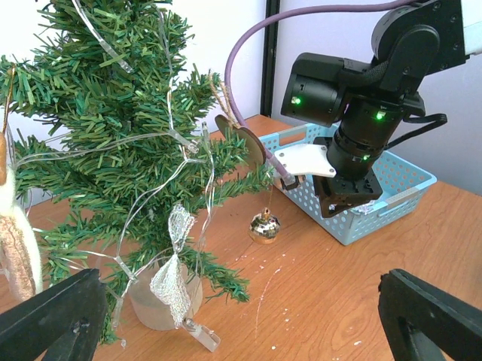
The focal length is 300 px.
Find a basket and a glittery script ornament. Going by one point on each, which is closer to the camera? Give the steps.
Basket: at (404, 182), depth ~ 57.6 cm
Glittery script ornament: at (265, 227), depth ~ 33.8 cm
Depths: 33.8 < 57.6
Answer: glittery script ornament
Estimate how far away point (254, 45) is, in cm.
87.8
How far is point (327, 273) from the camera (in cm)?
45.1
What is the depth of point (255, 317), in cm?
39.3
